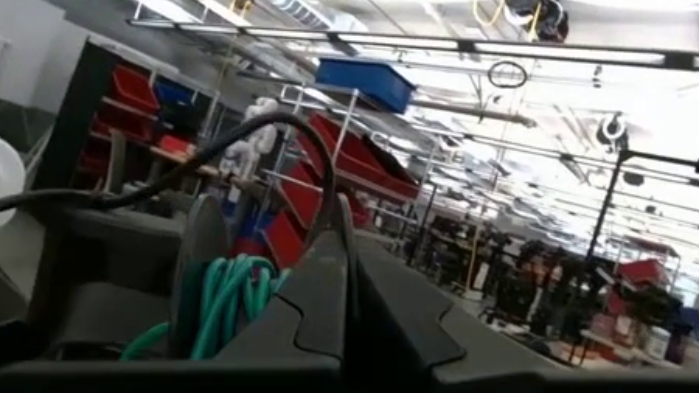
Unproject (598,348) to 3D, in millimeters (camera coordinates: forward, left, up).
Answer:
(2151, -997, -611)

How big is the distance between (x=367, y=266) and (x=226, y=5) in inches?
207.40

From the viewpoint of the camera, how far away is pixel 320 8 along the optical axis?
4.672m

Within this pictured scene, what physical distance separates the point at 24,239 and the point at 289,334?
13.287ft

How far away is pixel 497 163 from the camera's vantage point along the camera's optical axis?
5173 mm

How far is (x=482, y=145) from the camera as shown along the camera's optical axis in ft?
16.892

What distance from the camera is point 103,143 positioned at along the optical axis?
3.953 meters

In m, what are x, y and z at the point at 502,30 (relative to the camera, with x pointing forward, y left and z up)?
(4.068, -1.212, 1.331)

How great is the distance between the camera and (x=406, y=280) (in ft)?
0.276

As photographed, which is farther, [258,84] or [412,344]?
[258,84]

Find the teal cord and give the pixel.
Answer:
(224, 306)

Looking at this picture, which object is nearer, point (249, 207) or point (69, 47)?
point (249, 207)

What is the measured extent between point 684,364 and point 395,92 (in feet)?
6.294

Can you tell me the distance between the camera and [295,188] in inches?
121.34

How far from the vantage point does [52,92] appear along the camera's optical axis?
13.570 feet

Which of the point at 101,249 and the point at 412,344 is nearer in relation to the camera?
the point at 412,344

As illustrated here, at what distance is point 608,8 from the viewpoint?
11.794 feet

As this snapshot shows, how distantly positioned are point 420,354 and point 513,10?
408.2 centimetres
